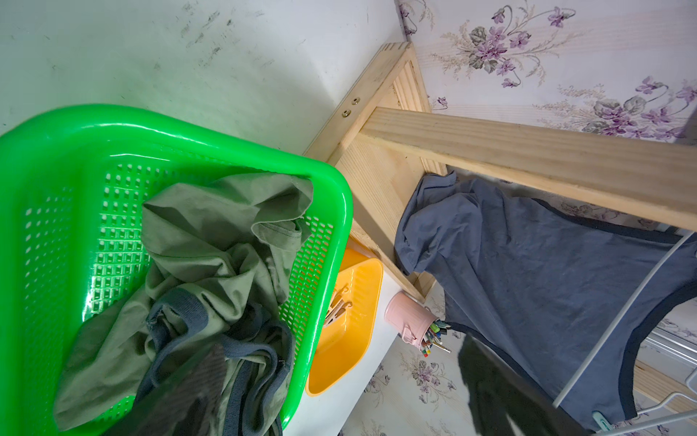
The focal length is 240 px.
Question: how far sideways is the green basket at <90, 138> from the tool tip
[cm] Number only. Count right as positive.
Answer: -14.0

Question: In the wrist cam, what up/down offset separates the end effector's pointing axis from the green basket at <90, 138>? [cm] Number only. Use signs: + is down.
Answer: -6.3

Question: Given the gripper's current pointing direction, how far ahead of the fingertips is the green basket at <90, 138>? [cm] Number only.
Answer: 7.6

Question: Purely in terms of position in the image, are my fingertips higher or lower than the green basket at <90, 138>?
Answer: lower

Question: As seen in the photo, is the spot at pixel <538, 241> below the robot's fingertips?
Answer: no

